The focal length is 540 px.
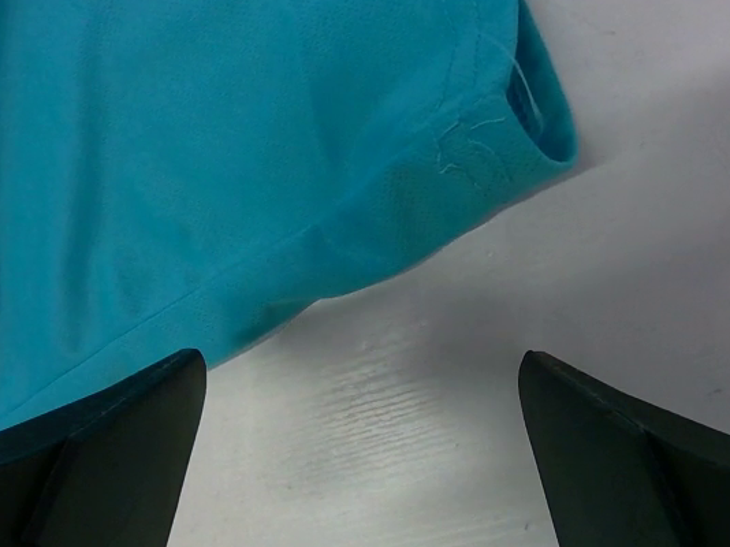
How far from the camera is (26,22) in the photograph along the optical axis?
17.8 cm

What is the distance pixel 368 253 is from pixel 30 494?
10.1 centimetres

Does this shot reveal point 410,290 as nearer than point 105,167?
Yes

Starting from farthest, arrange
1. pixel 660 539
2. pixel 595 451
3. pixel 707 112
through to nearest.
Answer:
1. pixel 707 112
2. pixel 595 451
3. pixel 660 539

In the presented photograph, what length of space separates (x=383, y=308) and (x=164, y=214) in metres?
0.078

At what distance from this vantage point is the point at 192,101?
0.165 metres

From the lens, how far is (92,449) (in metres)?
0.089

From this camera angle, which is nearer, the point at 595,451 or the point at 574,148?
the point at 595,451

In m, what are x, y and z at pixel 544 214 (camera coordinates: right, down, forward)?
(0.047, -0.016, 0.143)

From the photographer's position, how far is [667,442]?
8.0 centimetres

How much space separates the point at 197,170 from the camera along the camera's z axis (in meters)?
0.168

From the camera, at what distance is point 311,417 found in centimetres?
17.3

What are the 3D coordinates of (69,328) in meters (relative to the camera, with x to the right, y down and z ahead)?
(-0.107, 0.020, 0.192)

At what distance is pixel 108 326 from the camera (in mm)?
186

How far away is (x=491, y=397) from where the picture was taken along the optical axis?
0.155 meters

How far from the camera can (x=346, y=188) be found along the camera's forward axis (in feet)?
0.500

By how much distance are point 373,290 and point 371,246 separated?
0.048 feet

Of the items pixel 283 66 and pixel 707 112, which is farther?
pixel 283 66

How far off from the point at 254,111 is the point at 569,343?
11.2 centimetres

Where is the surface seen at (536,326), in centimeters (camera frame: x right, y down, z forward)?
(4.7, 1.5, 14.8)

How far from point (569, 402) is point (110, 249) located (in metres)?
0.152

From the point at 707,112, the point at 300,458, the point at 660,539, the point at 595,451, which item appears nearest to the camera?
the point at 660,539

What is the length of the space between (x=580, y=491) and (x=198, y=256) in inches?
4.98
